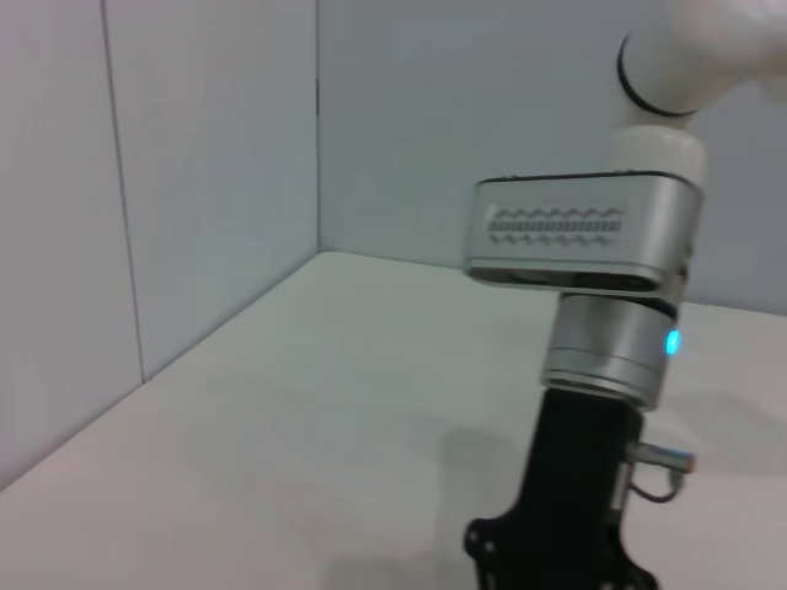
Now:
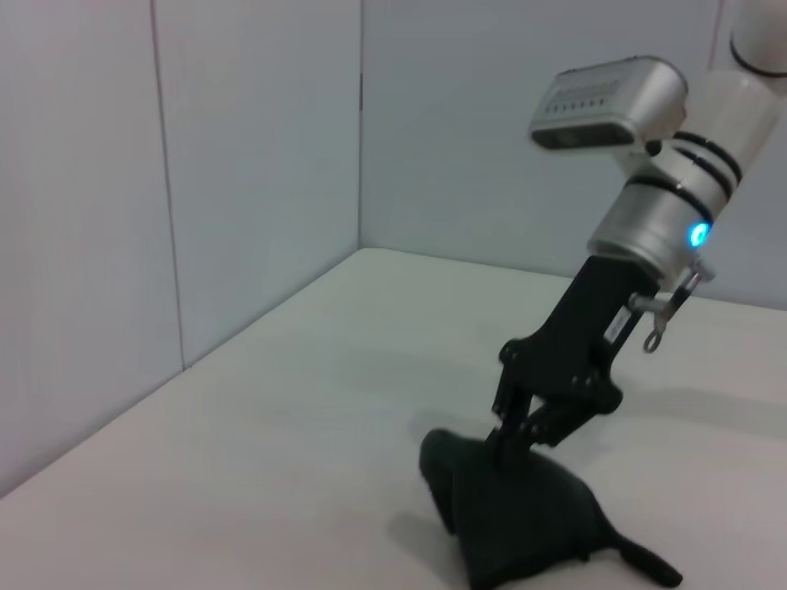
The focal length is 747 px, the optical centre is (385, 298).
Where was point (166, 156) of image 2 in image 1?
[121, 168]
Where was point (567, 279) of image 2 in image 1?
hidden
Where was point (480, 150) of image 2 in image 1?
[437, 153]
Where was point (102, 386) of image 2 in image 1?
[61, 401]
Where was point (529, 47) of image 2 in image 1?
[483, 52]
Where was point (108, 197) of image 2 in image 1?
[63, 211]
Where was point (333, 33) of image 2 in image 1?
[289, 38]
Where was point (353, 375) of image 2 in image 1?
[315, 382]
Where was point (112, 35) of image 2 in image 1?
[63, 48]
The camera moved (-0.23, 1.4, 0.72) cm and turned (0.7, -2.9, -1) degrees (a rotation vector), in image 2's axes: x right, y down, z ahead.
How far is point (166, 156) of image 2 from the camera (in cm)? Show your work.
Same point in image 1: (121, 168)
Lens distortion: small
Corrected for the turn = (121, 168) rotated by (-0.7, 2.9, 1) degrees = (165, 175)
Shift in y = 175 − 156 = 19 px
Pixels from centre = 175 − 298 = -123 px
Depth = (focal length × move down − pixels from centre × move ahead) / shift = (747 × 1.4 − (-123) × 0.72) / 19 = (1045.8 − (-88.56)) / 19 = 1134.36 / 19 = 59.7 cm
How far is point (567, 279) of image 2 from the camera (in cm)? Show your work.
Same point in image 1: hidden, so can't triangulate
Depth ≈ 92.6 cm
